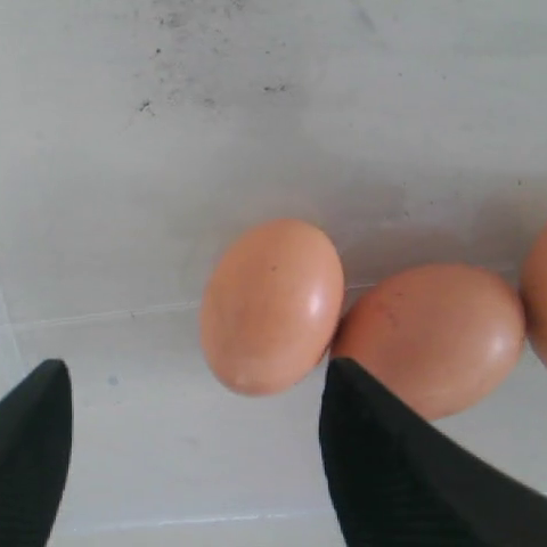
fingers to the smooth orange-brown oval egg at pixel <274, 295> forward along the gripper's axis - 0.044 m
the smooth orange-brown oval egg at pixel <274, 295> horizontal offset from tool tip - right 0.022 m
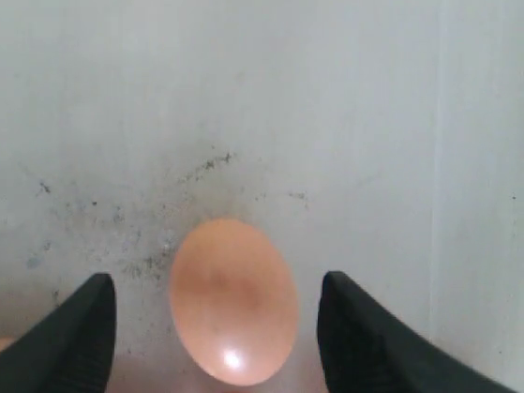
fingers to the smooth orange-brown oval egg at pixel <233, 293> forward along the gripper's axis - 0.018 m
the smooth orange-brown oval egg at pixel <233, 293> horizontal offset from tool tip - right 0.004 m
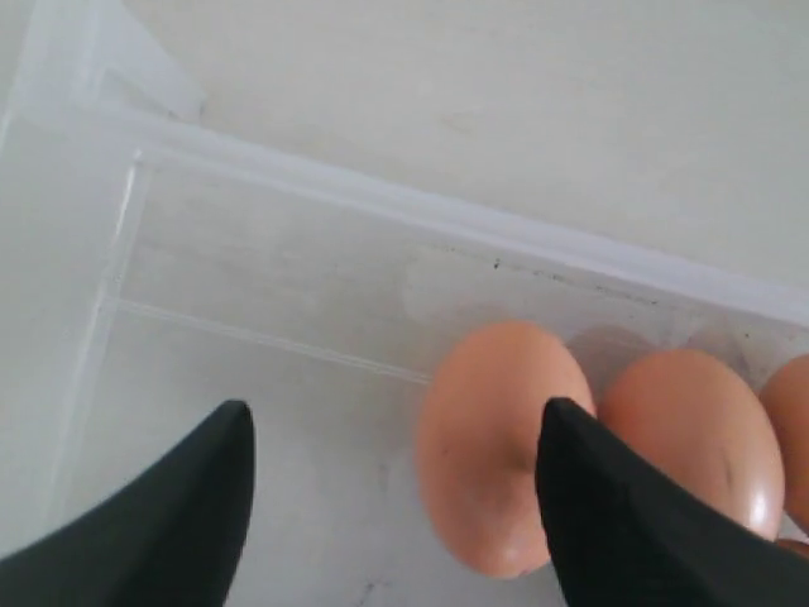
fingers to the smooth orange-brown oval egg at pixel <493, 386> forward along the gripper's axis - 0.019 m
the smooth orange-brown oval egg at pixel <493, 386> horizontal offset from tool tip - right 0.021 m
